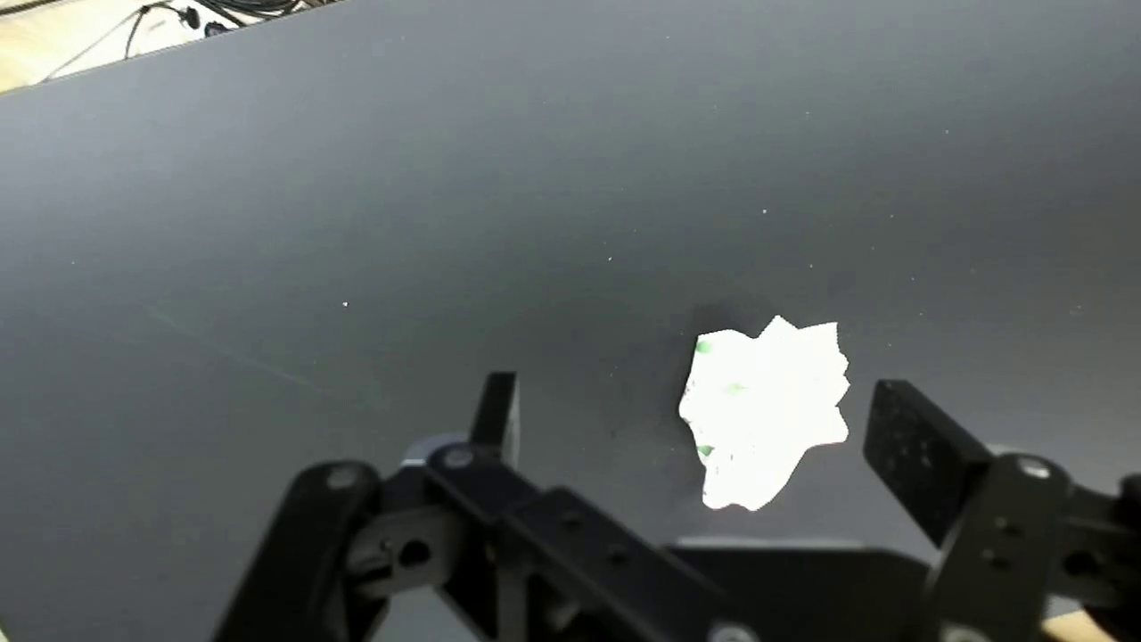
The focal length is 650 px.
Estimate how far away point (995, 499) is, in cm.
10.0
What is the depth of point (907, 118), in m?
0.480
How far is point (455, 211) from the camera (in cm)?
47.1
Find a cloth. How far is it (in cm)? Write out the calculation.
Position in the image: (771, 409)
Edges: (692, 432), (846, 392)
Size in the image = √((846 − 692)² + (432 − 392)²) = 159 px
Physical size ≈ 13.6 cm
Distance = focal length × physical size ÷ size in the image = 650 × 13.6 ÷ 159 = 55.6 cm
